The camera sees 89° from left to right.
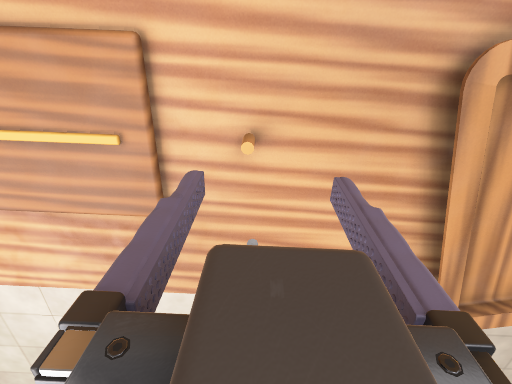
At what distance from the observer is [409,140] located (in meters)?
0.258

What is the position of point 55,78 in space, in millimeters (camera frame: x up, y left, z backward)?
(99, 174, -228)

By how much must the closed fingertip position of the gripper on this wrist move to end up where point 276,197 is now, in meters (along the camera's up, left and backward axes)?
(-0.010, -0.015, -0.122)

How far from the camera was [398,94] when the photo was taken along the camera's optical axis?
23.9cm

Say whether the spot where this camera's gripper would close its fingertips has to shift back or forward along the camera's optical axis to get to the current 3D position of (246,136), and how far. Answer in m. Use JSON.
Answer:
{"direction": "forward", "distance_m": 0.080}

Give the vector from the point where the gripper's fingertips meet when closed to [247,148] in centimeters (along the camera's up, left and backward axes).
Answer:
(3.5, 1.5, -6.6)

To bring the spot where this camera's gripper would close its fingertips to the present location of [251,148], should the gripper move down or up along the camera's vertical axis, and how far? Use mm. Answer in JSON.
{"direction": "up", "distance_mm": 35}

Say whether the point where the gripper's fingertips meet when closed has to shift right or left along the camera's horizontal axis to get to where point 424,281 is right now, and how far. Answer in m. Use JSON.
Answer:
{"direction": "right", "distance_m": 0.048}

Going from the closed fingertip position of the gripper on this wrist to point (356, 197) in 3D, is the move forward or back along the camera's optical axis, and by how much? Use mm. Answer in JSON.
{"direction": "back", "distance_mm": 30}

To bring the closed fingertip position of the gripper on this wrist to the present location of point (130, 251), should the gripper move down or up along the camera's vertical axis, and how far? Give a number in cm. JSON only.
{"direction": "down", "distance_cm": 2.5}

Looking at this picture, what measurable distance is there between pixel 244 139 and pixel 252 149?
0.014m

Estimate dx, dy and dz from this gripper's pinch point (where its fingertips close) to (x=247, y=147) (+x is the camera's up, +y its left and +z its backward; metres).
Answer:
(0.036, 0.015, -0.065)

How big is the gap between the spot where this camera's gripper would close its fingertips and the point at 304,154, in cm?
11.2

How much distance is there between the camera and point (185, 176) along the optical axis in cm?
15.5

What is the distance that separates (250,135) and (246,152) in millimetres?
25

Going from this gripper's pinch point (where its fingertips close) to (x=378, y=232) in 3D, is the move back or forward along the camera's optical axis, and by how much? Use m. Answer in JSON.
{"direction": "back", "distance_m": 0.058}

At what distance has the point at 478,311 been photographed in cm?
34.0

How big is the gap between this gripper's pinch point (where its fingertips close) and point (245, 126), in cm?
10.7

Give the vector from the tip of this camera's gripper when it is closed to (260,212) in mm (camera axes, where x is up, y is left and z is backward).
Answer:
(-27, 3, -131)
